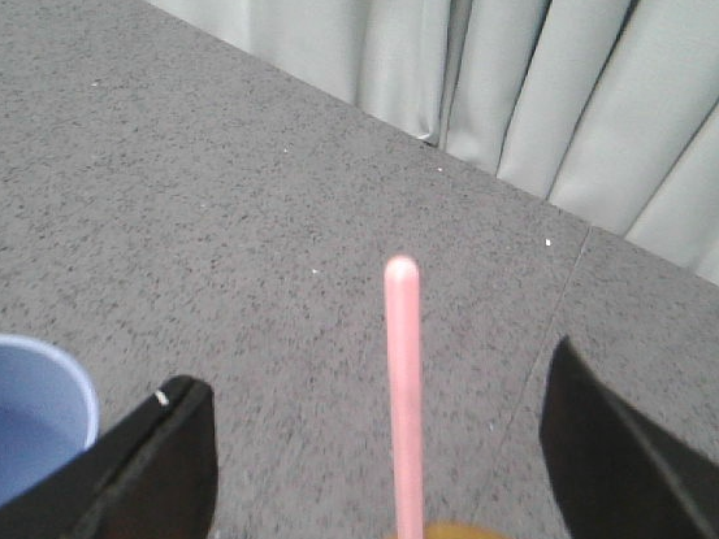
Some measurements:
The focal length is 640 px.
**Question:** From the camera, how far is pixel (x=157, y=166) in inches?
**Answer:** 18.5

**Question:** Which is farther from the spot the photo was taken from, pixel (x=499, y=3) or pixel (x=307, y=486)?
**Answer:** pixel (x=499, y=3)

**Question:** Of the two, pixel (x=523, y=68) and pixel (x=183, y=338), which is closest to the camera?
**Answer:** pixel (x=183, y=338)

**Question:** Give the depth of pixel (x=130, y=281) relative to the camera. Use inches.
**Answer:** 15.5

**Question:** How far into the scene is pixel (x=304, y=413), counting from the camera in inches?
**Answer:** 14.2

